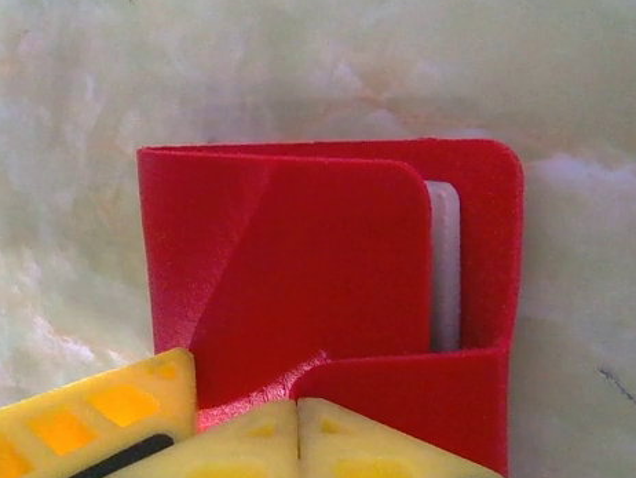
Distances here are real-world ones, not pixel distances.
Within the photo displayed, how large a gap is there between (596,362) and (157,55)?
0.365ft

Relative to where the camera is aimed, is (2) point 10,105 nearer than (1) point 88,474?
No

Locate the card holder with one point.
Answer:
[299,272]

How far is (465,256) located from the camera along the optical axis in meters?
0.085

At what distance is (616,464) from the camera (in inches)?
3.39

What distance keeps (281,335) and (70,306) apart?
9.9cm

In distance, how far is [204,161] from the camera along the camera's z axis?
0.101m

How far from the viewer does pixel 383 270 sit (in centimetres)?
8.6

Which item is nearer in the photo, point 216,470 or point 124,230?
point 216,470

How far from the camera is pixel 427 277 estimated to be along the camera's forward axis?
0.272ft

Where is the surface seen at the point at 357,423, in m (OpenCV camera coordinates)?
(0.006, 0.027, 0.081)

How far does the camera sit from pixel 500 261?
0.082m

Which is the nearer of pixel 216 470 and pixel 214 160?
pixel 216 470

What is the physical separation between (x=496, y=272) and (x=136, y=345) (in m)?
0.106

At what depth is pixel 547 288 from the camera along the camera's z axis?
0.285 ft

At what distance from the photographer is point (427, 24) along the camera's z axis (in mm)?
89

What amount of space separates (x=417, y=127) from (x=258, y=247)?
0.036m

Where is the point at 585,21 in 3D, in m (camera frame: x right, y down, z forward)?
(0.038, -0.031, 0.077)
